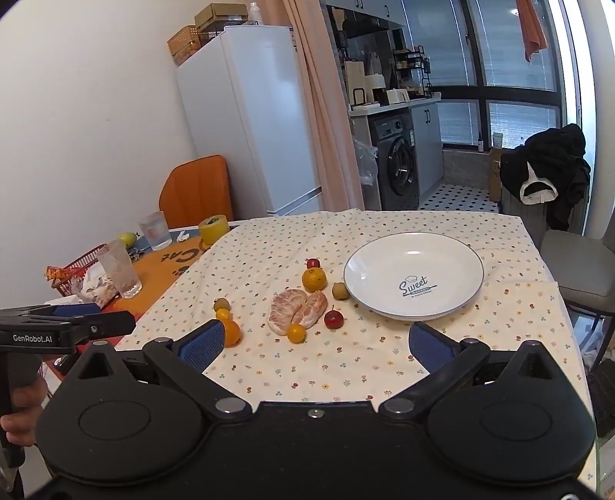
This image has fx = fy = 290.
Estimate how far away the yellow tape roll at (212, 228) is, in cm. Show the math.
Real size ≈ 8.0 cm
Edges: (200, 235), (228, 224)
Size in pixels = sqrt((228 - 200)^2 + (235 - 224)^2) = 30 px
Depth = focal length * real size / size in pixels = 290 * 8.0 / 30 = 77.3 cm
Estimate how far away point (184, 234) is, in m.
0.808
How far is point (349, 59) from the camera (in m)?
1.550
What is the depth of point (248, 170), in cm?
119.9
